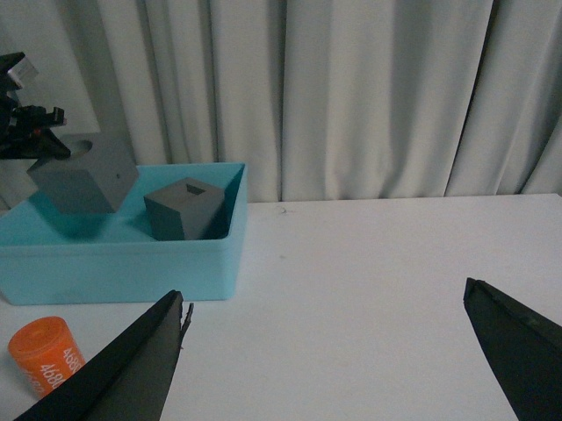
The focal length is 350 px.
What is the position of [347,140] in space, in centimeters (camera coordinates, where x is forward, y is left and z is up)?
(63.1, -11.9, 13.4)

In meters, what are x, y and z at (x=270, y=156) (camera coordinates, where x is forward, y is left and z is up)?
(0.646, 0.021, 0.107)

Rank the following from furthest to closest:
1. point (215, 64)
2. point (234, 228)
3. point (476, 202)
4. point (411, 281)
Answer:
point (476, 202) → point (215, 64) → point (411, 281) → point (234, 228)

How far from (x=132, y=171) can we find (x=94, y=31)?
0.23 metres

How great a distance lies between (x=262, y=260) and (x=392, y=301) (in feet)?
0.64

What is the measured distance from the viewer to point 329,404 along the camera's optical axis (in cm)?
33.9

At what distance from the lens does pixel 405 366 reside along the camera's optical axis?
37.3 cm

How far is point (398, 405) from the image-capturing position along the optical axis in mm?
336

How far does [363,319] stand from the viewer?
1.417 ft

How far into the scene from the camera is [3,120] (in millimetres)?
369

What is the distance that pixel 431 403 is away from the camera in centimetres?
33.8

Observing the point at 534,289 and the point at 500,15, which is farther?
the point at 500,15

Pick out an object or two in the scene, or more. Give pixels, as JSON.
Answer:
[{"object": "box wall", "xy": [123, 260]}]

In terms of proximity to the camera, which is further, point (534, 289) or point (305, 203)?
point (305, 203)

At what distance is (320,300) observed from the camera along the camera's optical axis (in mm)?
462

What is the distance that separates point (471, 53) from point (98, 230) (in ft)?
2.23

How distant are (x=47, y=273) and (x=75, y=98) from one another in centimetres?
30.6

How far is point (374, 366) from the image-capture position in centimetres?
37.4
